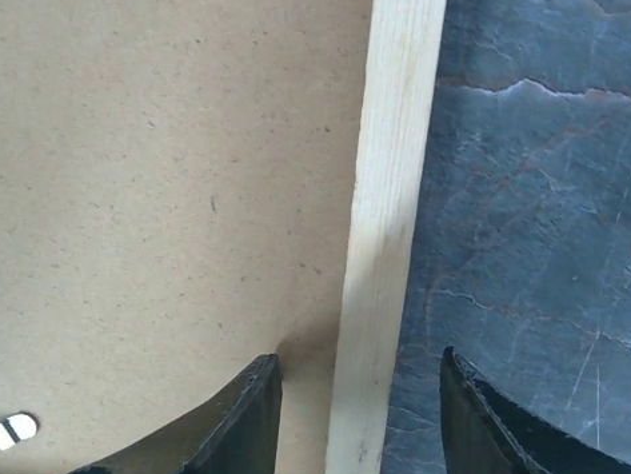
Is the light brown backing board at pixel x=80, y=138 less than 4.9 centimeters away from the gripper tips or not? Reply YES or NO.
NO.
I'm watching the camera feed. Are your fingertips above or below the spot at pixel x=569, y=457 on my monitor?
Above.
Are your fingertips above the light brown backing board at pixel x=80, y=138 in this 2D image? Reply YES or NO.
NO.
